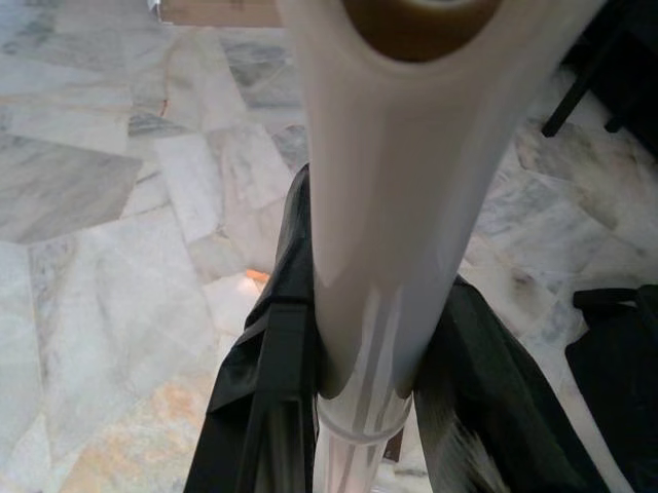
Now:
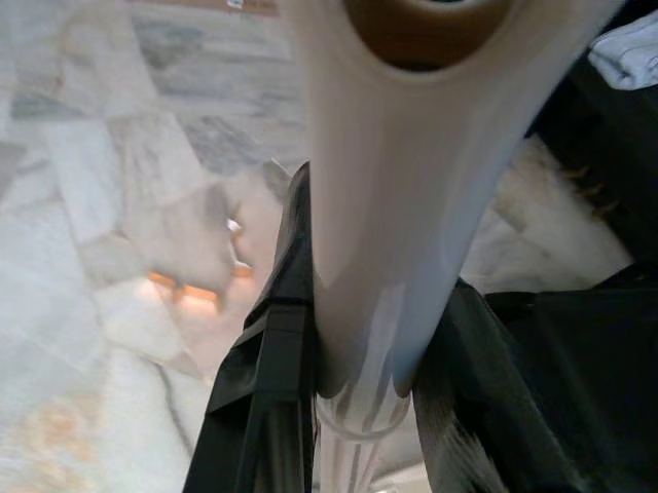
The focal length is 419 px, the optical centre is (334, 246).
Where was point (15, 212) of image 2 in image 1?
[136, 216]
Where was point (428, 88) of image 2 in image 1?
on the gripper
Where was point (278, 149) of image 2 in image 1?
hidden
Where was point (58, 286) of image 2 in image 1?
[172, 280]
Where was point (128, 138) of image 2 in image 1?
[224, 148]
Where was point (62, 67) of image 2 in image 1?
[167, 89]
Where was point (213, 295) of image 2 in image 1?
hidden
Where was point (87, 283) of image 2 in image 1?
[196, 278]
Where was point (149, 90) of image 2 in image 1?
[240, 105]
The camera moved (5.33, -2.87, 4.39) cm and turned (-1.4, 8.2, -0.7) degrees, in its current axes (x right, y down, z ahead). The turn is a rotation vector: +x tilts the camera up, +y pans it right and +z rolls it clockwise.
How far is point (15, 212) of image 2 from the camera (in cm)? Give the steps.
Same point in image 1: (136, 216)
Lens distortion: small
Corrected for the turn = (136, 216) rotated by (1.4, -8.2, 0.7) degrees = (57, 200)
Parallax in x = 57 - 15 = 42 px
Pixels from centre = 57 - 334 = -277 px
Depth = (focal length × move right - pixels from centre × move ahead) / parallax = (419 × 5.33 - (-277) × 4.39) / 42 = (2233.27 - (-1216.03)) / 42 = 3449.3 / 42 = 82.1 cm
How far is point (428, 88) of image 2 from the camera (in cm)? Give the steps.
Same point in image 1: it moves with the camera, so can't triangulate
Depth by eye ≈ 5.2 cm
